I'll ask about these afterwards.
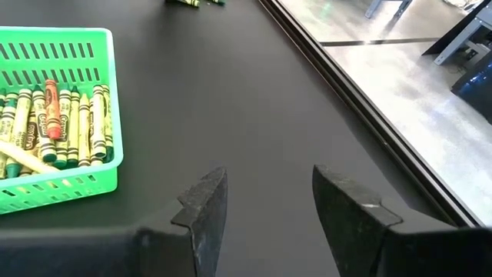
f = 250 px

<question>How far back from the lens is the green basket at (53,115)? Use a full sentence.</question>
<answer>From the look of it, the green basket at (53,115) is 7.8 inches from the camera.</answer>
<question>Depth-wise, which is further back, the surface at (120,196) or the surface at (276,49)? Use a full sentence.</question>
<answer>Of the surface at (120,196) and the surface at (276,49), the one sitting further away is the surface at (276,49).</answer>
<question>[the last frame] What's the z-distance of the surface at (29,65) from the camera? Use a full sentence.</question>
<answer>From the lens, the surface at (29,65) is about 8.7 inches away.</answer>
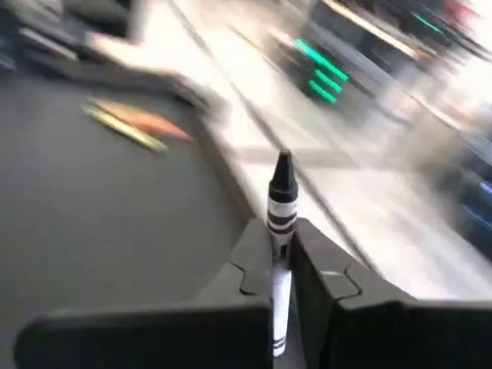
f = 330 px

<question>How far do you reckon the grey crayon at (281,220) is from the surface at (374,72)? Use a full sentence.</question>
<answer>Measured in 3D, the distance from the grey crayon at (281,220) to the surface at (374,72) is 134.4 inches.</answer>
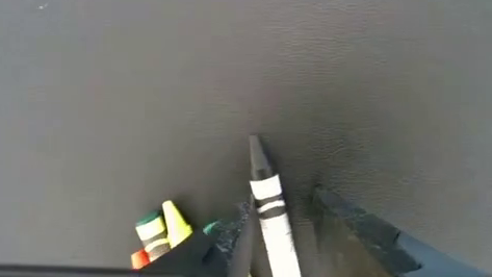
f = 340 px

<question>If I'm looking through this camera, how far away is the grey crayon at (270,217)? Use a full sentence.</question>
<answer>In this image, the depth of the grey crayon at (270,217) is roughly 3.8 inches.</answer>
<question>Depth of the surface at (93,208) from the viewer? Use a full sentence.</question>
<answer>From the lens, the surface at (93,208) is about 4.5 inches away.</answer>
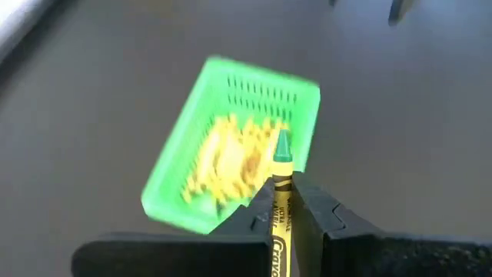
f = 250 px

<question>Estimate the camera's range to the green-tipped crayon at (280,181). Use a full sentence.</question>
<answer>The camera sees the green-tipped crayon at (280,181) at a depth of 3.7 inches.</answer>
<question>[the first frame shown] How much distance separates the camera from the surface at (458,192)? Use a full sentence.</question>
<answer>The surface at (458,192) has a depth from the camera of 56.6 inches.</answer>
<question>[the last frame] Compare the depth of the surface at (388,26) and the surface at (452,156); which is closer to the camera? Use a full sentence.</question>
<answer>Between the surface at (388,26) and the surface at (452,156), the lens is nearest to the surface at (452,156).</answer>
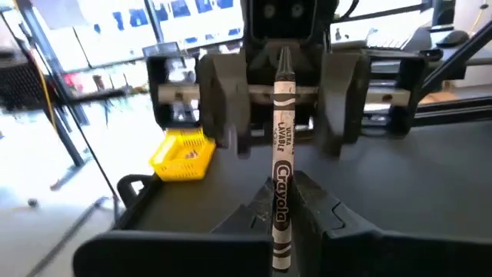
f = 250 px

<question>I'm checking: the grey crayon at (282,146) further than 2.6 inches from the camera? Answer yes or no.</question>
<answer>Yes</answer>
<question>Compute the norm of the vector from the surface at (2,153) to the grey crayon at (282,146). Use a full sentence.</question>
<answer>Measured point to point, the surface at (2,153) and the grey crayon at (282,146) are 167.0 inches apart.</answer>
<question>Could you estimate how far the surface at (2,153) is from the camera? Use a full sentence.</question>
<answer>The z-distance from the camera to the surface at (2,153) is 119.9 inches.</answer>
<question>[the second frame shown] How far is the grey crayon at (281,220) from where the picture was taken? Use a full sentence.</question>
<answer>Relative to the camera, the grey crayon at (281,220) sits at a depth of 3.8 inches.</answer>
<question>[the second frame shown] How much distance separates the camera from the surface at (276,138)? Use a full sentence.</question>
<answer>The range from the camera to the surface at (276,138) is 95.2 inches.</answer>
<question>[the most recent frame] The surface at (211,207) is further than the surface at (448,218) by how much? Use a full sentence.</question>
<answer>The surface at (211,207) is more remote from the camera than the surface at (448,218) by 3.8 inches.</answer>
